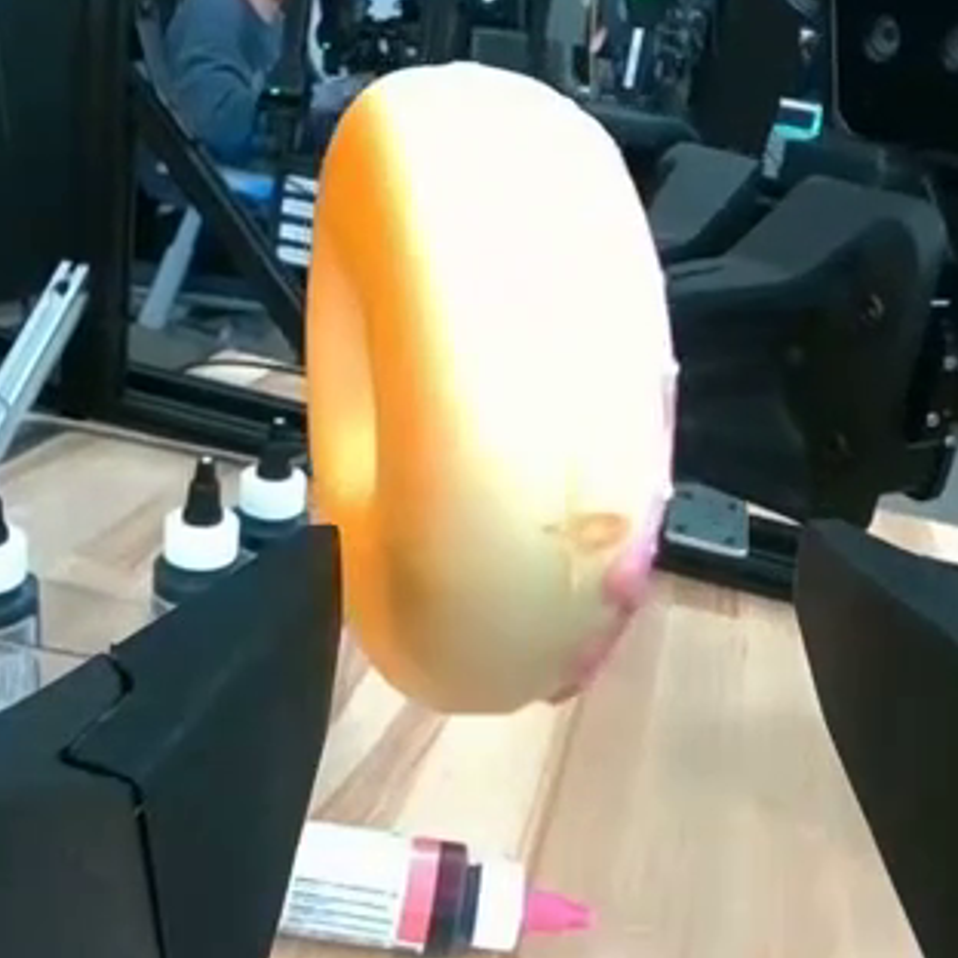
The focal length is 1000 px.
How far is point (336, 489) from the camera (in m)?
0.136
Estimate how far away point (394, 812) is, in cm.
38.8
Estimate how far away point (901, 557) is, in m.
0.092
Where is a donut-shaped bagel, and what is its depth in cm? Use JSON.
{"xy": [486, 296], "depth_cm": 10.1}
